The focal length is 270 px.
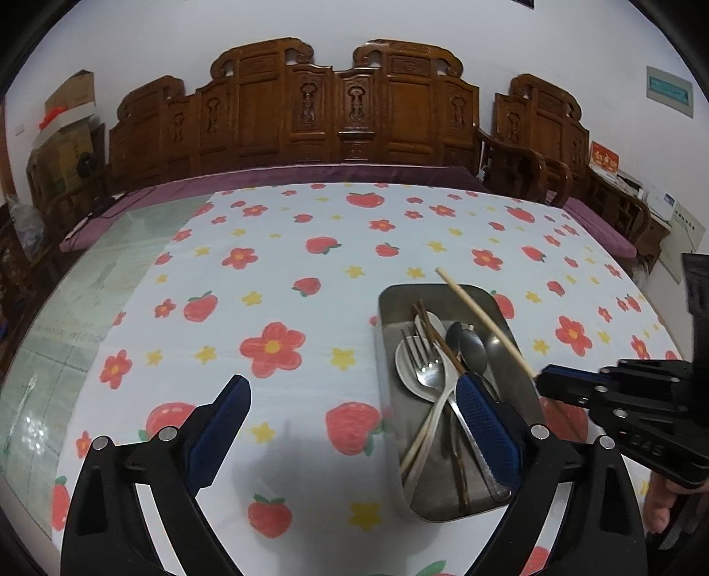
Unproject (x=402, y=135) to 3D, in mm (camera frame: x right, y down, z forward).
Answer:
(223, -764, 1075)

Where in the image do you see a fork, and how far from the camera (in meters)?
(419,359), 0.230 meters

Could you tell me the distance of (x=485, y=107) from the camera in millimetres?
1003

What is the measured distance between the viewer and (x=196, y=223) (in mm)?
483

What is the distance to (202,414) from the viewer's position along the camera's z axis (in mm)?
80

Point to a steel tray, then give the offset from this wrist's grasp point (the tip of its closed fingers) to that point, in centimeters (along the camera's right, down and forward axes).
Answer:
[390, 310], offset (3.7, -2.5, 14.3)

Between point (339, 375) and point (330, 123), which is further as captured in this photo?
point (330, 123)

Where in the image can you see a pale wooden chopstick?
(483, 319)

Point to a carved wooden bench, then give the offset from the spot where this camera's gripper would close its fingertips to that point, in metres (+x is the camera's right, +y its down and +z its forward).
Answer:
(310, 111), offset (-0.198, -0.903, 0.886)

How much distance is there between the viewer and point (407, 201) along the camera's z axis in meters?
0.543

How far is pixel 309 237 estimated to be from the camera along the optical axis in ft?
1.401

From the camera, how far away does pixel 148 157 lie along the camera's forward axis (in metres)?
1.037

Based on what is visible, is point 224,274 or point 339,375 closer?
point 339,375

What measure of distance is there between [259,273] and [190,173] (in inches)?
47.81

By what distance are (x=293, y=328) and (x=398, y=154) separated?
3.680ft

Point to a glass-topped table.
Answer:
(58,319)

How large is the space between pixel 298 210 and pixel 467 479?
501 millimetres

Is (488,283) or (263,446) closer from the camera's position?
(263,446)

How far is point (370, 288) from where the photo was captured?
34.1 cm

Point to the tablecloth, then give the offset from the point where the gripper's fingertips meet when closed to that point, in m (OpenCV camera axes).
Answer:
(284, 275), offset (-0.093, -0.069, 0.225)

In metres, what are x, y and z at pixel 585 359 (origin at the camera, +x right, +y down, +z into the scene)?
(0.301, 0.076, 0.253)

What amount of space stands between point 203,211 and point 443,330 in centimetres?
55.5

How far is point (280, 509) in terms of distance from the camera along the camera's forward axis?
15.8cm
